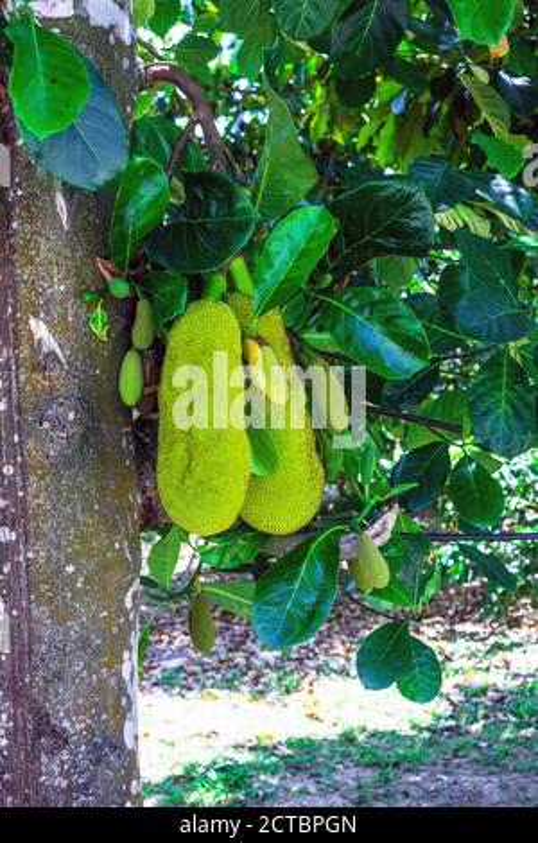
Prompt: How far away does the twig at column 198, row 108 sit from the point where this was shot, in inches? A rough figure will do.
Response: Roughly 104 in.

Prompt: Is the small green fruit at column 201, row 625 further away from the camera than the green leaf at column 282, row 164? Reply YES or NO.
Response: YES.

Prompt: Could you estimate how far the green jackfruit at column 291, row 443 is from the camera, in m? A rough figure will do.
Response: Roughly 2.61 m.

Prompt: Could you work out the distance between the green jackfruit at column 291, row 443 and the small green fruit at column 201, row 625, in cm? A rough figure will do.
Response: Roughly 57 cm.

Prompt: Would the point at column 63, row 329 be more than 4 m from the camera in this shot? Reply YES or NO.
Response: NO.

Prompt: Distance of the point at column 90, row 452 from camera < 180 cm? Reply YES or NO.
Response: NO.

